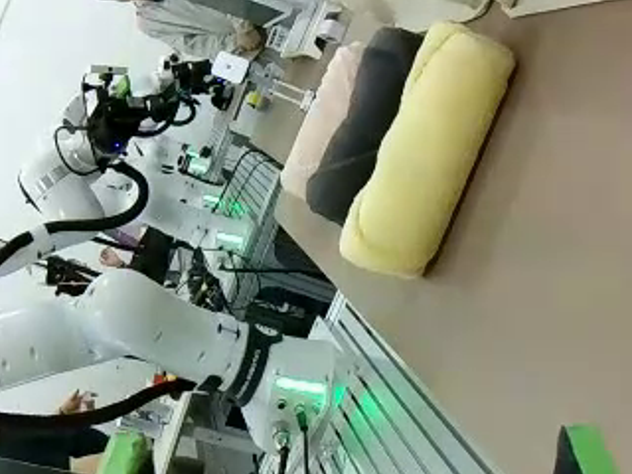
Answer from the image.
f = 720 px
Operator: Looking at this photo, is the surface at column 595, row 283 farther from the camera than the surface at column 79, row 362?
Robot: No
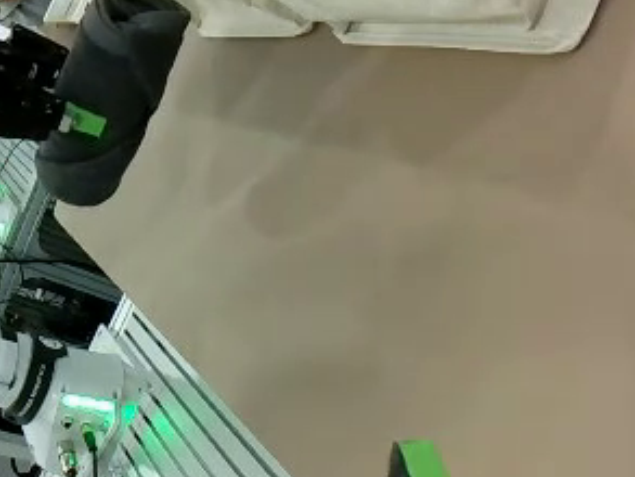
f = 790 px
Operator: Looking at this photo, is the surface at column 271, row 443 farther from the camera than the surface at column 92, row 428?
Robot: No
